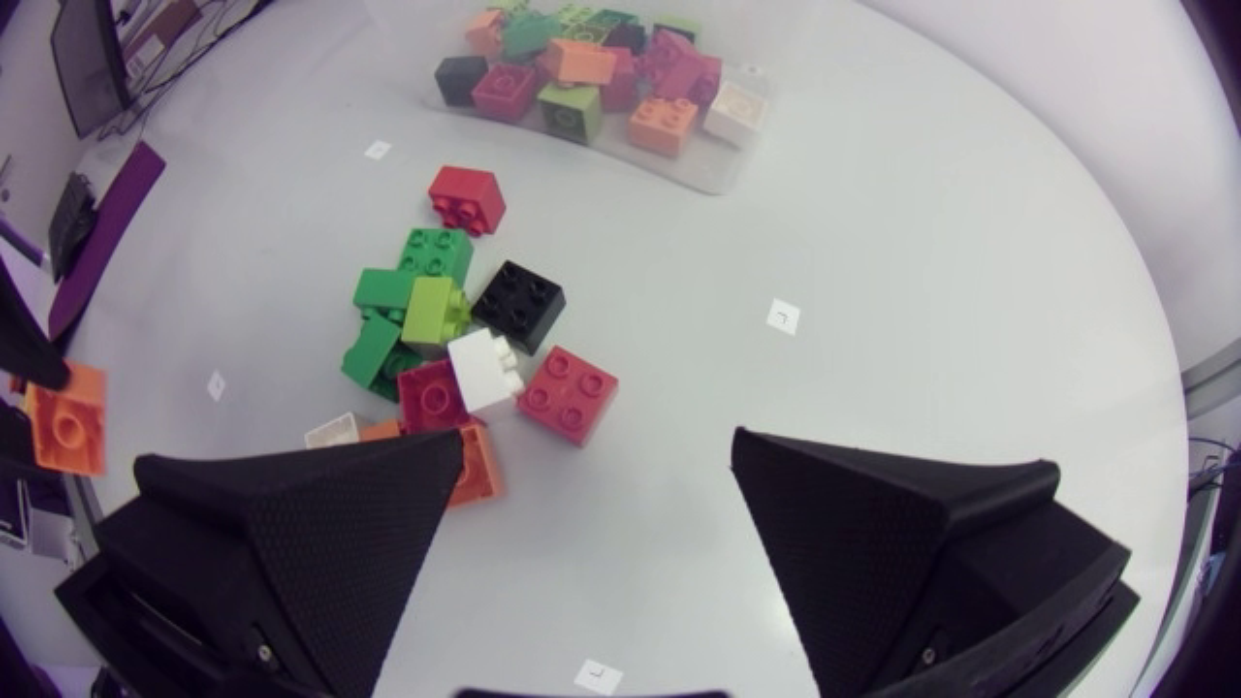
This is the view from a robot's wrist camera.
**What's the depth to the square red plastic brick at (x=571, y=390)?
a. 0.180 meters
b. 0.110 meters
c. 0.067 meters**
a

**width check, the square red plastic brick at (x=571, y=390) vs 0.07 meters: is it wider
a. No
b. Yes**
a

